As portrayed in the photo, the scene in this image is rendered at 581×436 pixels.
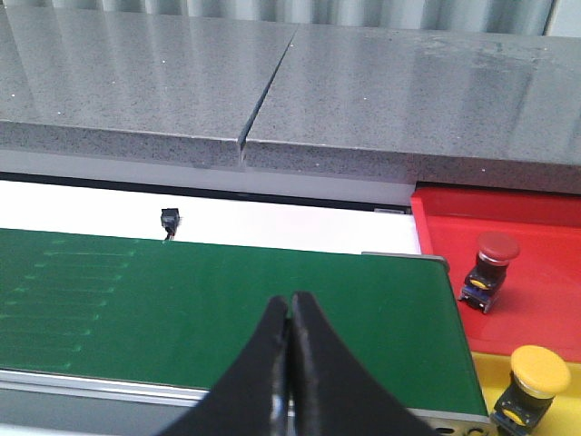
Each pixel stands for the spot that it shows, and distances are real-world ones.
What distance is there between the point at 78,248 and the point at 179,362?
0.544ft

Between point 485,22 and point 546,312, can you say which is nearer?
point 546,312

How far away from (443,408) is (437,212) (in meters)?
0.323

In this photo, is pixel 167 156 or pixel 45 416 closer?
pixel 45 416

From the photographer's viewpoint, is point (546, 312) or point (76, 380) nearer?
point (76, 380)

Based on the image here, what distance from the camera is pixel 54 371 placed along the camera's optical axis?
0.308 m

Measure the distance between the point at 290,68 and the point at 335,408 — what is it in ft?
2.452

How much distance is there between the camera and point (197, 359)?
0.318 metres

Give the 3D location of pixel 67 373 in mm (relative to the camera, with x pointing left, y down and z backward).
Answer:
(150, 113, -307)

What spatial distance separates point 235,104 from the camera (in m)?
0.626

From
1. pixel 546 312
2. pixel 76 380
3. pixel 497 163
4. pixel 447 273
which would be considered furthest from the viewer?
pixel 497 163

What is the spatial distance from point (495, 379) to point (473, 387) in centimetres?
8.9

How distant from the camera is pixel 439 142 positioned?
55.1 cm

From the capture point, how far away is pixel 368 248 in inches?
20.78

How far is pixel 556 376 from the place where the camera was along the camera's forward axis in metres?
0.304

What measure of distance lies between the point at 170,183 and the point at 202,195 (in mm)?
47

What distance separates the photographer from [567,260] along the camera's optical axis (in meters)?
0.517

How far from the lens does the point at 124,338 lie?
0.331m

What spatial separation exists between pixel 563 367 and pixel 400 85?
502mm

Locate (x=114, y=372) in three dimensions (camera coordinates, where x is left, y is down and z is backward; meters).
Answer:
(0.118, 0.113, -0.308)

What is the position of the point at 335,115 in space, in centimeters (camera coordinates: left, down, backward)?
(-6.5, -12.5, -60.9)

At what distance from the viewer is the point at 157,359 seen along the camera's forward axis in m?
0.317

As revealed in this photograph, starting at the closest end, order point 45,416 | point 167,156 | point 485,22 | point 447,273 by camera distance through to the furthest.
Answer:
point 45,416
point 447,273
point 167,156
point 485,22
